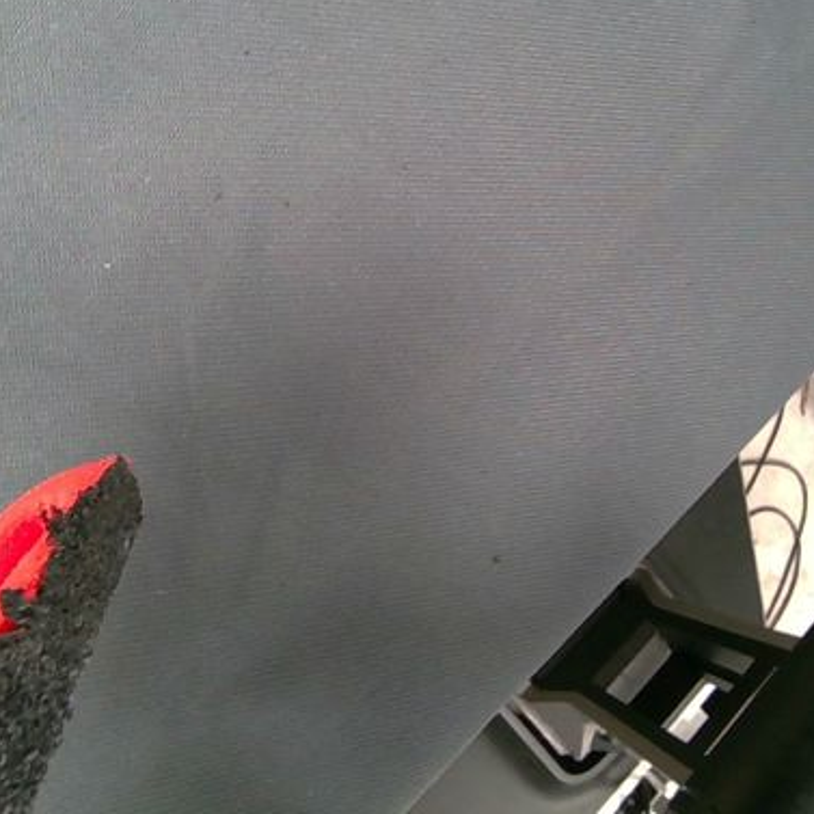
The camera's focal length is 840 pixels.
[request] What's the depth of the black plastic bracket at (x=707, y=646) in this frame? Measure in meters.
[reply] 0.628 m
